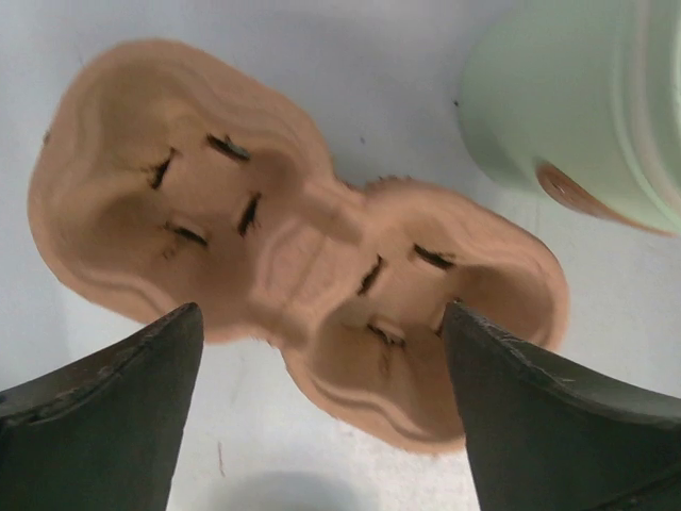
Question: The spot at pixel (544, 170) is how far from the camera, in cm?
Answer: approx. 17.0 centimeters

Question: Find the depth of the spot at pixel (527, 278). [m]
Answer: approx. 0.187 meters

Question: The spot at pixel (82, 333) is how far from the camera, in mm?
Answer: approx. 267 millimeters

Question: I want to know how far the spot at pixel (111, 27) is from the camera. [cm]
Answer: approx. 22.9 centimeters

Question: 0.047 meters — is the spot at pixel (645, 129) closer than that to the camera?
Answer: no

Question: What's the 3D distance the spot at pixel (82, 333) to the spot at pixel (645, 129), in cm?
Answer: approx. 28.6 centimeters

